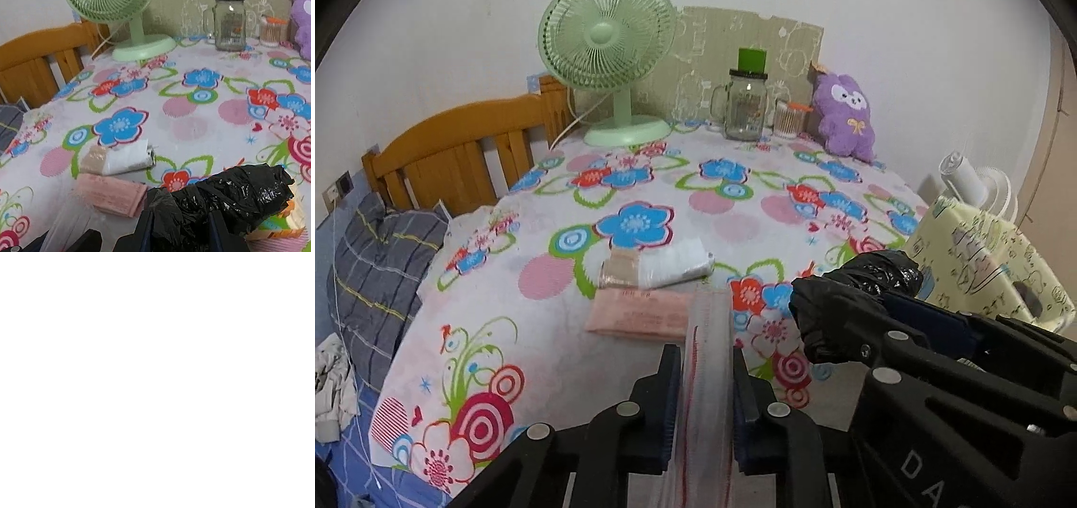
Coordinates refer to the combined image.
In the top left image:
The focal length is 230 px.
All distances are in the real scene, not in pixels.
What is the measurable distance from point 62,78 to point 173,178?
782mm

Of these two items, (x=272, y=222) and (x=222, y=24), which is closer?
(x=272, y=222)

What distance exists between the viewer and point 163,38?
1.903 ft

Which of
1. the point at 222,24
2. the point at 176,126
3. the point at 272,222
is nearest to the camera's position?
the point at 272,222

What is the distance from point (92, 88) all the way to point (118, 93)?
0.256 feet

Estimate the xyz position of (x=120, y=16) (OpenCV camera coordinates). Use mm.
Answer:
(-81, -247, 458)

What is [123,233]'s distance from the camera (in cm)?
19.4

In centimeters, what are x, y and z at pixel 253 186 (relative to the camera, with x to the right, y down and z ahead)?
(5.8, 3.5, 12.1)

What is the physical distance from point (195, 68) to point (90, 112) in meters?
0.22

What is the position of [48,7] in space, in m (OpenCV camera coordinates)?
(-0.388, -0.436, 0.667)

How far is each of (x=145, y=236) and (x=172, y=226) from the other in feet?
0.06

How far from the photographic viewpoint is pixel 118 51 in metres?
0.57

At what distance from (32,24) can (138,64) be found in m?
0.55

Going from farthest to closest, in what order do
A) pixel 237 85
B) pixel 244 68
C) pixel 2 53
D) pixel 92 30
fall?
pixel 2 53 > pixel 92 30 > pixel 244 68 > pixel 237 85

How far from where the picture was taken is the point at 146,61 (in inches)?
20.57

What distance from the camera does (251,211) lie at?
11.3 centimetres

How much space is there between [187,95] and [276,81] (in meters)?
0.17

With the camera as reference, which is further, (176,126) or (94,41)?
(94,41)

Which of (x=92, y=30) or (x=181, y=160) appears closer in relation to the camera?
(x=181, y=160)

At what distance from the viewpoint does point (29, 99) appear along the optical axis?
937mm

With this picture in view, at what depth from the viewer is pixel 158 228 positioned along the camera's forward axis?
0.344 feet

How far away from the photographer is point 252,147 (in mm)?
251

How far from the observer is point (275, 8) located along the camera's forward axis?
0.51 m
